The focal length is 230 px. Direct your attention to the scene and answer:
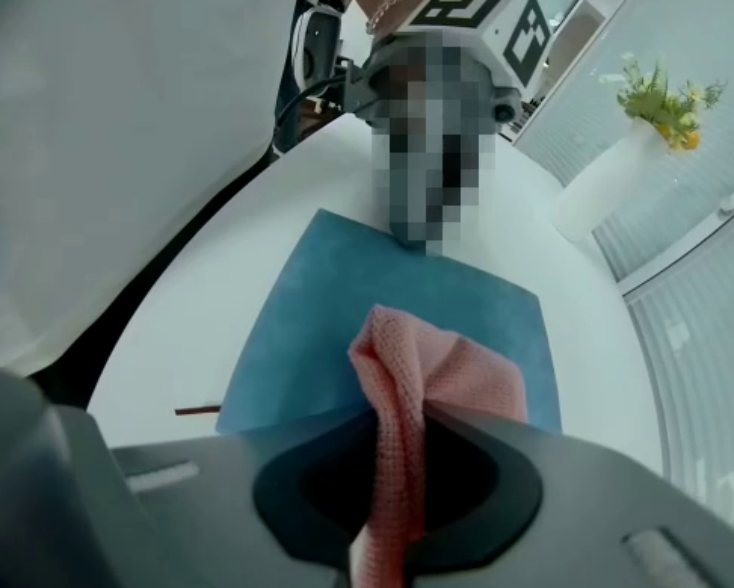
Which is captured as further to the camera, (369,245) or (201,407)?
(369,245)

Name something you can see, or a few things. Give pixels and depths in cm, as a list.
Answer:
- pink cloth [437,384]: 10.5 cm

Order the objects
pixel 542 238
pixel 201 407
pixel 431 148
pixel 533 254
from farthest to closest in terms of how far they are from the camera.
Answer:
1. pixel 542 238
2. pixel 533 254
3. pixel 431 148
4. pixel 201 407

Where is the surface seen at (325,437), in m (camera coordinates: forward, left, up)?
(0.071, 0.015, -0.049)

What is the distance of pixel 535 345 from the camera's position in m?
0.151

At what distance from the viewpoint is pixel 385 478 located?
0.088 m

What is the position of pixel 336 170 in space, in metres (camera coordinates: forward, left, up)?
(0.207, 0.033, 0.121)

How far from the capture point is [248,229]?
150mm

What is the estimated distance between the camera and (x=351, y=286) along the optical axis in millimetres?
139

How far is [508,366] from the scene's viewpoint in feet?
0.365

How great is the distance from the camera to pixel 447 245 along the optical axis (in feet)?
0.627

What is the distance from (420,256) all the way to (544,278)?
169mm

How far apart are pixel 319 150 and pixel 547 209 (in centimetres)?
40.7

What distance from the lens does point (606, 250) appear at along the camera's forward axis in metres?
0.354

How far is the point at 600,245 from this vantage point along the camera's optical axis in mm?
373

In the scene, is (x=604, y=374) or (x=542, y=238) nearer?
(x=604, y=374)

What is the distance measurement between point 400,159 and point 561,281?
0.251m
